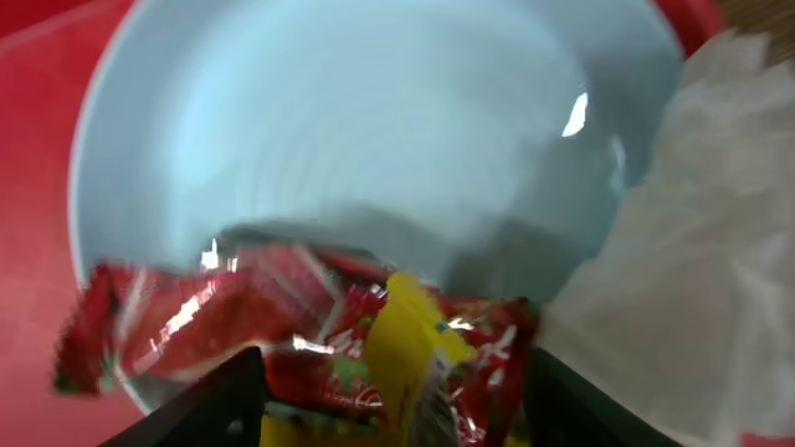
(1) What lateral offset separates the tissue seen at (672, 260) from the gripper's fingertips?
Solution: right: 66 mm
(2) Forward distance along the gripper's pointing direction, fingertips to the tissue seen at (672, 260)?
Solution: 11 mm
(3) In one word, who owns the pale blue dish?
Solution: Unknown
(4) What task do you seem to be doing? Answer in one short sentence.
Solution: I seem to be picking up a shiny wrapper from the dish or placing it there.
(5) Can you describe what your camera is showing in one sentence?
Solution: A blurry close-up shows a shiny red and yellow wrapper held near dark gripper fingers over a pale blue dish on a red surface, with a crumpled white tissue-like item to the right.
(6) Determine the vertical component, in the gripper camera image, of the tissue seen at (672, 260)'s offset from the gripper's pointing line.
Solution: up: 23 mm
